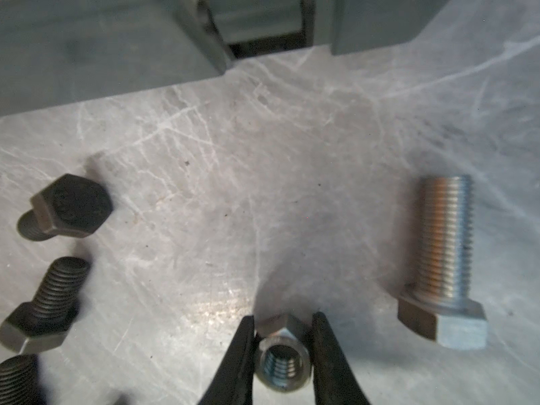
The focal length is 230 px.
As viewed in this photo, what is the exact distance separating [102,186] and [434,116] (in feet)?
0.456

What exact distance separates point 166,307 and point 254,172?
2.83 inches

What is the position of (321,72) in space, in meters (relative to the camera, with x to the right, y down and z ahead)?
(0.020, -0.046, 0.083)

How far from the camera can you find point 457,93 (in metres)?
0.076

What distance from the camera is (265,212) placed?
0.095 meters

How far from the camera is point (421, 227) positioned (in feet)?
0.276

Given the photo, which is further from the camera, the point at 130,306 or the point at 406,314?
the point at 130,306

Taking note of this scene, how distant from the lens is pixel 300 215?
92 millimetres

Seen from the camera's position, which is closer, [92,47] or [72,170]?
[92,47]

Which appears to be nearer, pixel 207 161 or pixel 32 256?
pixel 207 161

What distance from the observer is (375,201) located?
86 millimetres

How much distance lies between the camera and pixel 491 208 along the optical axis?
0.079 meters

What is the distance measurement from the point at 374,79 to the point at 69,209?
0.124m

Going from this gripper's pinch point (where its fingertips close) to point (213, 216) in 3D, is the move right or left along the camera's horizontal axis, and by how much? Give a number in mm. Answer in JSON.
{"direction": "left", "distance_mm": 28}

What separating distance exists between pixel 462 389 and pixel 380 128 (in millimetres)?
105

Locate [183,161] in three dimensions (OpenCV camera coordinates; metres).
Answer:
(-0.036, -0.016, 0.098)

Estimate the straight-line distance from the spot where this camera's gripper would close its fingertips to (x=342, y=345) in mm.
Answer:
28

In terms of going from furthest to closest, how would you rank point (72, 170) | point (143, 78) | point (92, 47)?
point (72, 170)
point (143, 78)
point (92, 47)

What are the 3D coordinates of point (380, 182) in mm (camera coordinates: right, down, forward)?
(43, -7, 85)

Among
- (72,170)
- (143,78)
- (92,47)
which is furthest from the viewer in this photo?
(72,170)

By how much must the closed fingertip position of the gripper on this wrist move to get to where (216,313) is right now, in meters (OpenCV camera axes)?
(-0.028, -0.001, 0.009)

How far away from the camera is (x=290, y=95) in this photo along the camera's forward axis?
0.086 metres

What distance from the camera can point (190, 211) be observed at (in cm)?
10.0

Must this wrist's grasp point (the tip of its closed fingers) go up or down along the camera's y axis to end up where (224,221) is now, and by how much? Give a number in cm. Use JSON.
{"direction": "up", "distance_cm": 4.1}

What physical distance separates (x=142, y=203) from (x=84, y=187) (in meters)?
0.022

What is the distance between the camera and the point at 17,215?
117mm

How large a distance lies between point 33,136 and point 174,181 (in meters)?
0.070
